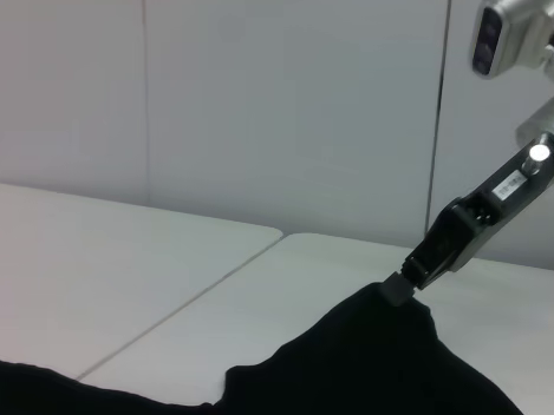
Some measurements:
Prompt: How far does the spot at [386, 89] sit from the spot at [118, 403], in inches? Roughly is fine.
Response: roughly 20 in

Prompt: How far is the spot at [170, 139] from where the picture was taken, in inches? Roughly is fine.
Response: roughly 37 in

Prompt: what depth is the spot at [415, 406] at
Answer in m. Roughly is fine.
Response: roughly 0.48 m

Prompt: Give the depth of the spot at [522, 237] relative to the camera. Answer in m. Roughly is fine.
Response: roughly 0.82 m

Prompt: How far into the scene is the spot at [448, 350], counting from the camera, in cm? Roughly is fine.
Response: roughly 58 cm

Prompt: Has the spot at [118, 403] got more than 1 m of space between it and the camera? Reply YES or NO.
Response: NO

